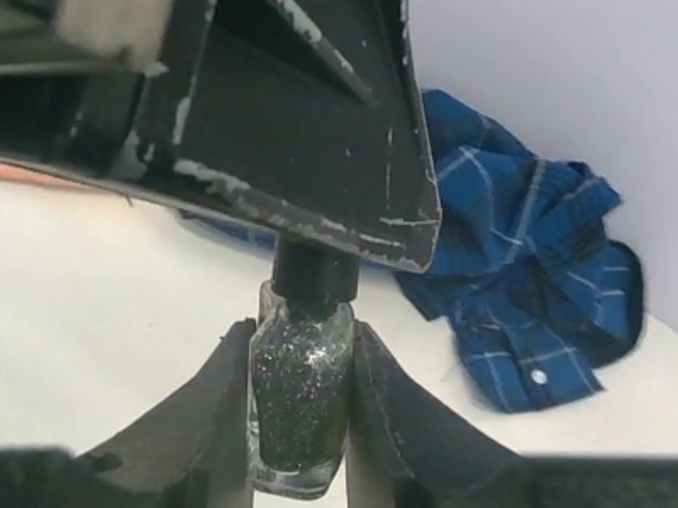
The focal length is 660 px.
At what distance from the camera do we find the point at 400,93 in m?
0.106

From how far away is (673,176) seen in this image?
0.659 meters

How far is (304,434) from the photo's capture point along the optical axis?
0.370 ft

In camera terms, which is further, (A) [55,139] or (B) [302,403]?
(B) [302,403]

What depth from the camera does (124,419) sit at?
44.8cm

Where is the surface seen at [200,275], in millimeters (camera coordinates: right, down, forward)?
(-115, 18, 546)

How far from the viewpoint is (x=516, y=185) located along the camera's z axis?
60.0cm

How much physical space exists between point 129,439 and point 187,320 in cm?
44.4

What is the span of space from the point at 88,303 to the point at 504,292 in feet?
1.222

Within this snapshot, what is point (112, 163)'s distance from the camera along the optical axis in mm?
64

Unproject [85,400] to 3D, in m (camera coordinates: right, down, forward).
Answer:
(-0.174, 0.101, 0.444)

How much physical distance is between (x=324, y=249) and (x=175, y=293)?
436 mm

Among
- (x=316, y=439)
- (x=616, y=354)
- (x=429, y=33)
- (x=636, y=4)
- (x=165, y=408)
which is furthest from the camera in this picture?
(x=429, y=33)

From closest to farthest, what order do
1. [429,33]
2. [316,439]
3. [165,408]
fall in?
[165,408]
[316,439]
[429,33]

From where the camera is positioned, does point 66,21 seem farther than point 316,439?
No

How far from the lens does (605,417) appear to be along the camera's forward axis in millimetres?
633

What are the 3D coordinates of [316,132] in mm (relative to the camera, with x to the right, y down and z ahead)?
(-3, -17, 95)

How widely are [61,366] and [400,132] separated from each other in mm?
412

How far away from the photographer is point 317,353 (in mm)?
112

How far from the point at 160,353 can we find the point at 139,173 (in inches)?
17.46

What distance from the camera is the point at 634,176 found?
26.63 inches

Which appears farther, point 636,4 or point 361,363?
point 636,4
